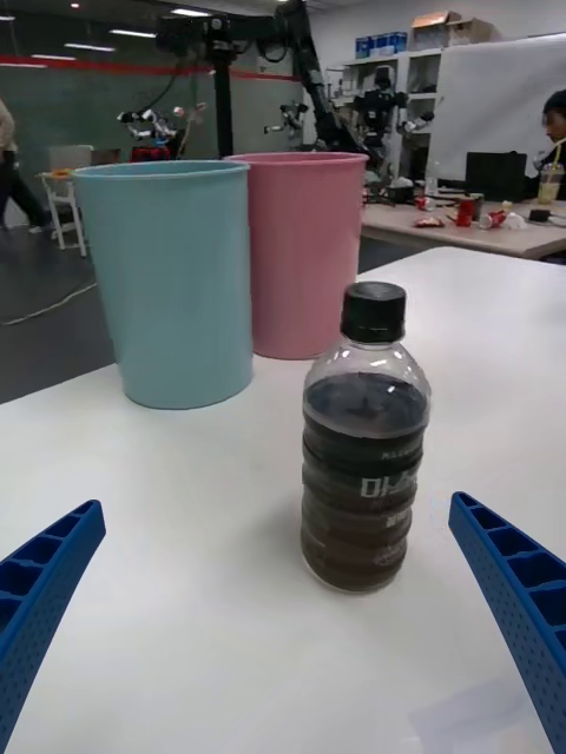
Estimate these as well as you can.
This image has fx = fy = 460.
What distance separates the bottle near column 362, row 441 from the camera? About 22.7 centimetres.
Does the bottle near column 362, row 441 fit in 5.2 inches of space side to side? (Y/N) Y.
